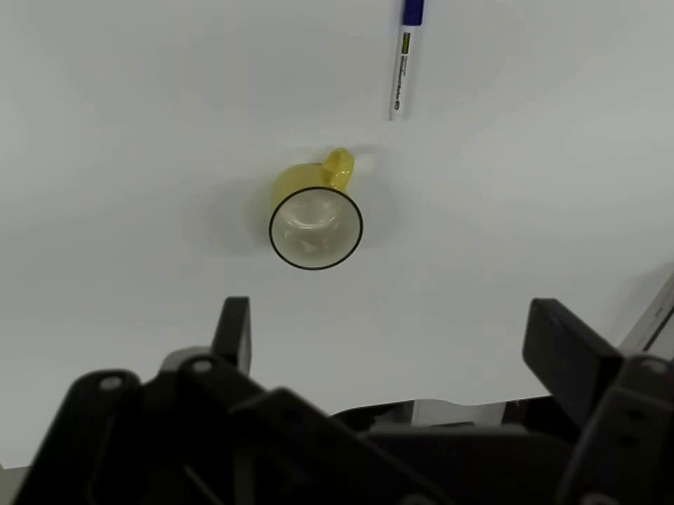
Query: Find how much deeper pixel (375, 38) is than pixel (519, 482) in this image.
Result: approx. 44.1 cm
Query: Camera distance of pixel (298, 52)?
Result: approx. 52.2 cm
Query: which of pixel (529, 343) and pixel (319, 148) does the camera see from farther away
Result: pixel (319, 148)
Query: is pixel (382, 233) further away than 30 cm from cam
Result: yes
